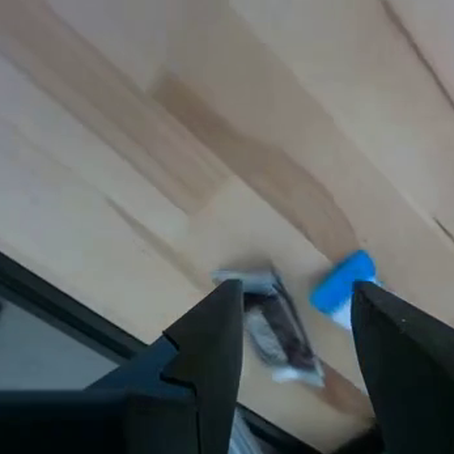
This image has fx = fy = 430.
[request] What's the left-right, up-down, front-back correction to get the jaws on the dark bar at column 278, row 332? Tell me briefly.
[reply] You'd move 0.6 centimetres left, 6.2 centimetres down and 7.9 centimetres forward.
